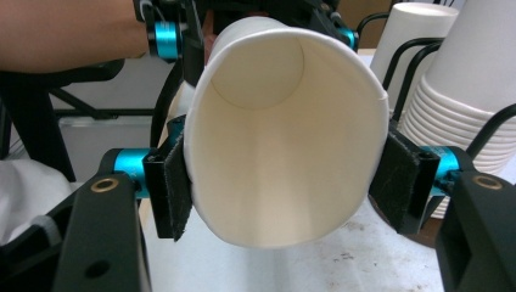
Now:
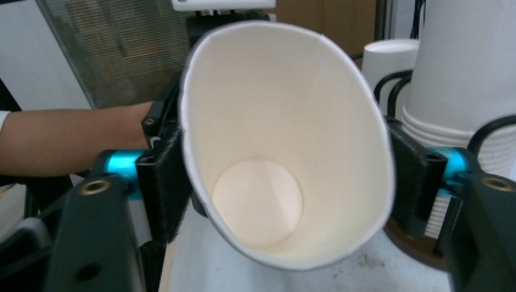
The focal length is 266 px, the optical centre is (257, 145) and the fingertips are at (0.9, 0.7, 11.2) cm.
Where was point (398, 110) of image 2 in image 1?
[416, 78]
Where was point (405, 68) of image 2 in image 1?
[435, 35]
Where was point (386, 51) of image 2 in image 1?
[417, 13]
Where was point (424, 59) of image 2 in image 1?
[459, 29]
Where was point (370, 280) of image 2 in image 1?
[347, 240]
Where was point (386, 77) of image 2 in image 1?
[411, 41]
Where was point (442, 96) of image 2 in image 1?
[471, 69]
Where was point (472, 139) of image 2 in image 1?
[490, 120]
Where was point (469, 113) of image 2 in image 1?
[494, 92]
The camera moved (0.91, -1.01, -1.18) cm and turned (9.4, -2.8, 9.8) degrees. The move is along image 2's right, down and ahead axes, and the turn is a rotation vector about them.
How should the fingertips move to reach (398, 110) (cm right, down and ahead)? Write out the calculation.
Match in image 1: (416, 78)
Lens distortion: small
With the camera's turn undone = (416, 78) rotated by (-9.4, 2.8, -9.8) degrees = (418, 95)
Parallax in x = 418 - 398 = 20 px
Pixels from centre = 418 - 257 = 161 px
Depth = (focal length * move right - pixels from centre * move ahead) / parallax = (266 * 0.91 - 161 * (-1.18)) / 20 = (242.06 - (-189.98)) / 20 = 432.04 / 20 = 21.6 cm
Right of the camera = (x - centre x) * depth / focal length = (398 - 257) * 21.6 / 266 = 11.4 cm
Down from the camera = (y - centre y) * depth / focal length = (110 - 145) * 21.6 / 266 = -2.8 cm
From the fingertips = (right, down, depth) - fingertips = (11.4, -2.8, 21.6) - (0.9, 0.7, 11.2) = (10.5, -3.5, 10.4) cm
Between the fingers? no
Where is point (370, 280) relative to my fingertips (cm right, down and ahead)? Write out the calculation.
Match in image 1: (347, 240)
Lens distortion: small
With the camera's turn undone = (347, 240) rotated by (-9.4, 2.8, -9.8) degrees = (389, 275)
Parallax in x = 389 - 370 = 19 px
Pixels from centre = 389 - 257 = 132 px
Depth = (focal length * move right - pixels from centre * move ahead) / parallax = (266 * 0.91 - 132 * (-1.18)) / 19 = (242.06 - (-155.76)) / 19 = 397.82 / 19 = 20.9 cm
Right of the camera ≈ 9.0 cm
Down from the camera ≈ 10.7 cm
From the fingertips = (right, down, depth) - fingertips = (9.0, 10.7, 20.9) - (0.9, 0.7, 11.2) = (8.1, 10.0, 9.7) cm
Between the fingers? no
